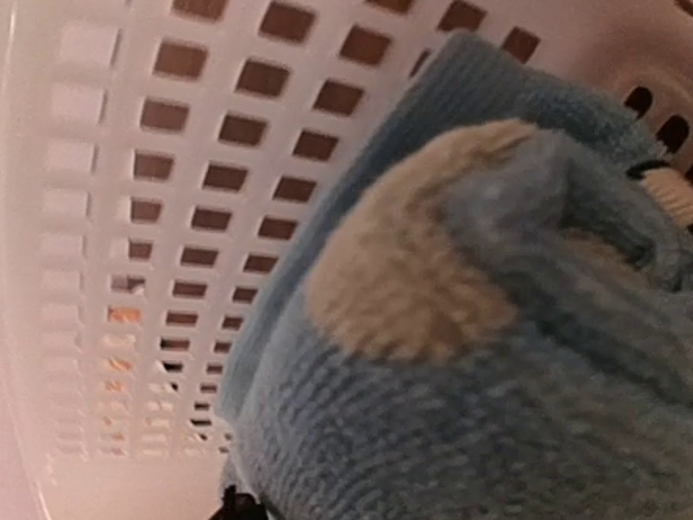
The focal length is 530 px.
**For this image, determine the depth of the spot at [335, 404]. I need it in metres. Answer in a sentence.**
Its depth is about 0.071m.

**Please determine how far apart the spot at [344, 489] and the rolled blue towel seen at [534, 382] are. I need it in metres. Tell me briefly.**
About 0.032m.

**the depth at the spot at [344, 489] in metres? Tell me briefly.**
Estimated at 0.072m.

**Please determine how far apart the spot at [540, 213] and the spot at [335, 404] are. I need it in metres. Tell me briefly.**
Best guess: 0.037m.

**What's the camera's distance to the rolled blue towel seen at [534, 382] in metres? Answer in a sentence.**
It's 0.058m away.

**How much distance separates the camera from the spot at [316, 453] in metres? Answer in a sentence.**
I'd estimate 0.075m.

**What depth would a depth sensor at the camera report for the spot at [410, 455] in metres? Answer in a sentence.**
The camera is 0.066m from the spot at [410, 455].

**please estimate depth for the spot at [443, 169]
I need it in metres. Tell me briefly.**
Roughly 0.067m from the viewpoint.

